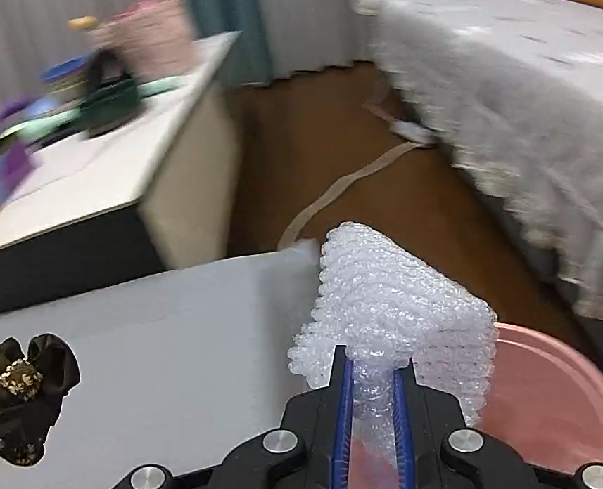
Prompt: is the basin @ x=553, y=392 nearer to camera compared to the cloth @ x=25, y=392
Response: no

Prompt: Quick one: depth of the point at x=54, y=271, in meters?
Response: Around 0.465 meters.

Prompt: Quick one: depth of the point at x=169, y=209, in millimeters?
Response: Approximately 521 millimeters.

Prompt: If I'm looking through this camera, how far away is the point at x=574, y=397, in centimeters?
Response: I'd say 30.3 centimeters.

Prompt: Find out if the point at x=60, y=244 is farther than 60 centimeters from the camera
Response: no

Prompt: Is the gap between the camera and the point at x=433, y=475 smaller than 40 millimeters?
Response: no

